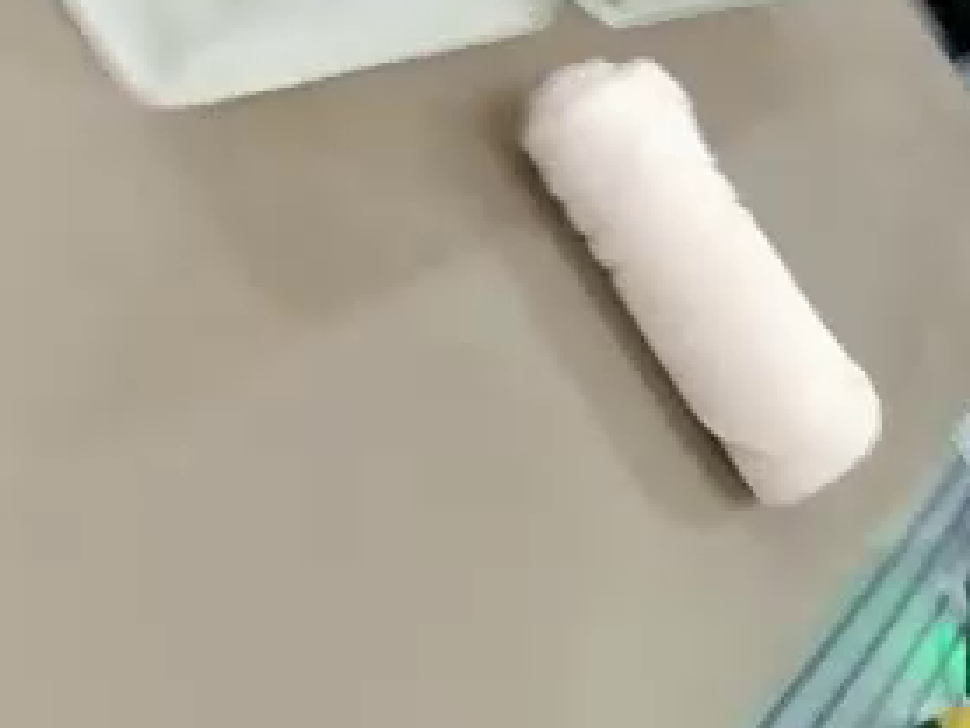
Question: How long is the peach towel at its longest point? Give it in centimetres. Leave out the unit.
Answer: 21.7

